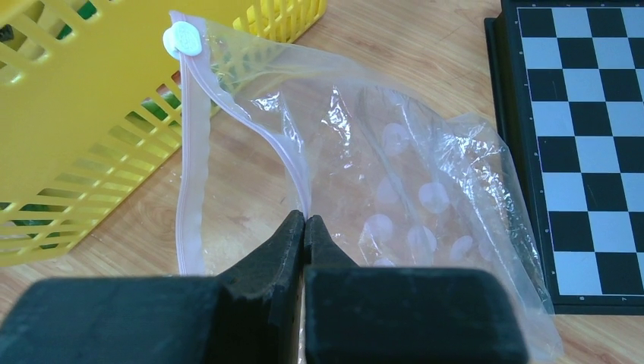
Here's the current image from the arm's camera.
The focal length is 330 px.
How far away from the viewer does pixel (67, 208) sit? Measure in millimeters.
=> 263 millimeters
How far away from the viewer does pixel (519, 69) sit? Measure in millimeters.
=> 321 millimeters
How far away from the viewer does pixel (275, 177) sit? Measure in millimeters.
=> 336 millimeters
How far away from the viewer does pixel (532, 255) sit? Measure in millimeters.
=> 286 millimeters
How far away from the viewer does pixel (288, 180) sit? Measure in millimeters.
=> 335 millimeters
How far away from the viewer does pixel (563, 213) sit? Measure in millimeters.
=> 289 millimeters
